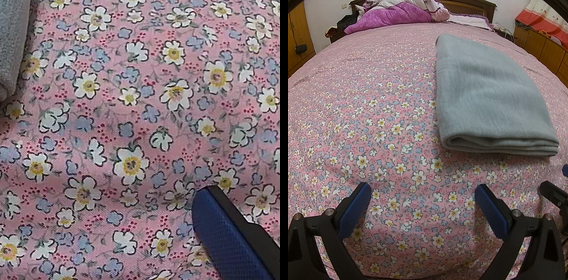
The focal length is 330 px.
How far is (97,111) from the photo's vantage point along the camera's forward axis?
11.7 centimetres

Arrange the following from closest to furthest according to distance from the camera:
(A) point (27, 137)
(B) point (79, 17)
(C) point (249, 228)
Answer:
(C) point (249, 228), (A) point (27, 137), (B) point (79, 17)

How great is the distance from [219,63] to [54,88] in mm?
66

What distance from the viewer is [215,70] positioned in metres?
0.13

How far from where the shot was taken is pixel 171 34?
132mm

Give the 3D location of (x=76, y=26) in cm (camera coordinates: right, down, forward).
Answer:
(-2.5, -4.7, 13.0)

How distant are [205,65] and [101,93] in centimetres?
4.3

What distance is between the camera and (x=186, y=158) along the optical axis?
0.387 feet

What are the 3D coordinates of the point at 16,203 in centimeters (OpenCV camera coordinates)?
(-4.0, 2.2, 10.4)

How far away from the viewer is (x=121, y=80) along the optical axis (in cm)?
12.2

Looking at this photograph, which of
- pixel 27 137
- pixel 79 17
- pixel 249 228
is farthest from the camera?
pixel 79 17

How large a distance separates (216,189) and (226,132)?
0.084ft

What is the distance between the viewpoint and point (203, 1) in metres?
0.14

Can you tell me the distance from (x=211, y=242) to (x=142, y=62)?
70mm

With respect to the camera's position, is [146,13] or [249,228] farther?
[146,13]

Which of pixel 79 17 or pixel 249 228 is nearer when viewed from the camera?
pixel 249 228

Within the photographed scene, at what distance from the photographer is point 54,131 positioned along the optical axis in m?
0.11

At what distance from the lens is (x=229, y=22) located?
13.8 centimetres

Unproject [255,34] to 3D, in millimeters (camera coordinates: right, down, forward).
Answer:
(54, -44, 138)

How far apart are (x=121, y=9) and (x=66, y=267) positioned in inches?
4.16

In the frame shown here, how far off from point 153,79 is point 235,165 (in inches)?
1.76

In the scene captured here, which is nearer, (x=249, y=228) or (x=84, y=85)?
(x=249, y=228)

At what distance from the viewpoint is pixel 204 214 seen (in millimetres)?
104
